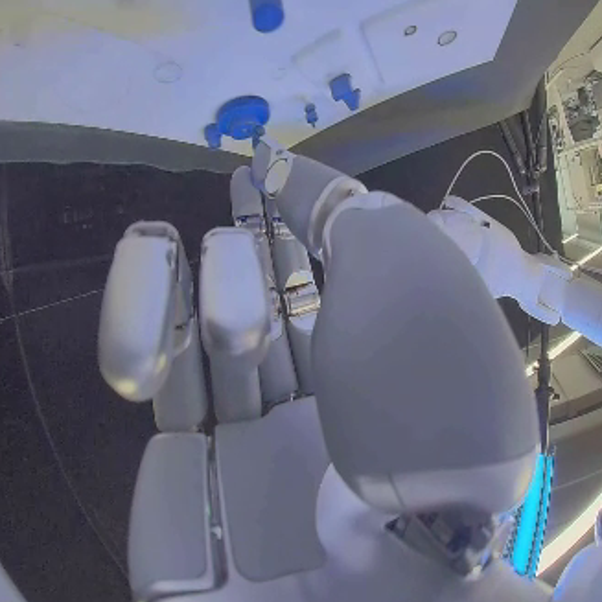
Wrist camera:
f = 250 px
Compute the norm of the vector from the surface at <494, 140> to the surface at <389, 56>.
A. 0.597 m B. 0.956 m
Answer:
A.
What distance separates the surface at <426, 98> from the surface at <551, 166>?
A. 1.257 m B. 0.581 m
Answer:
A.
Tell me the distance between the camera and the surface at <369, 133>.
A. 0.219 m B. 0.769 m C. 0.410 m
Answer:
C.
Is the surface at <551, 166> nearer the camera than the surface at <494, 249>, or is it the reverse?
A. the surface at <551, 166> B. the surface at <494, 249>
Answer:
B.
Would the surface at <389, 56> be farther from the viewpoint than the surface at <494, 140>?
A. Yes B. No
Answer:
B.
Please give distance of the surface at <369, 133> from the surface at <455, 168>.
A. 0.092 m B. 0.366 m C. 0.146 m D. 0.231 m
Answer:
B.
